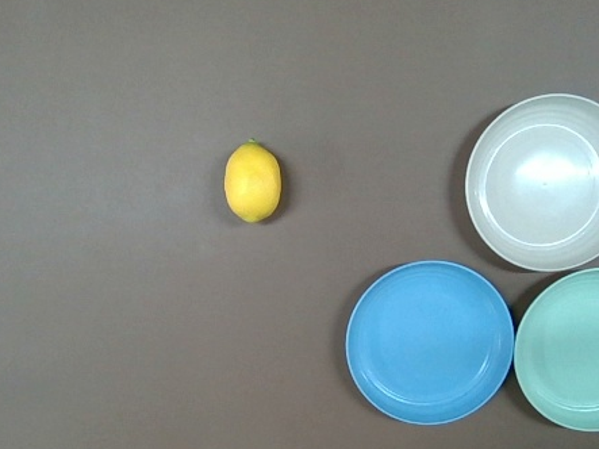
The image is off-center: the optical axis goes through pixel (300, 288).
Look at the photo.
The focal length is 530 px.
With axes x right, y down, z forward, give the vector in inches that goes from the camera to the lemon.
(-1.9, -4.4, 22.2)
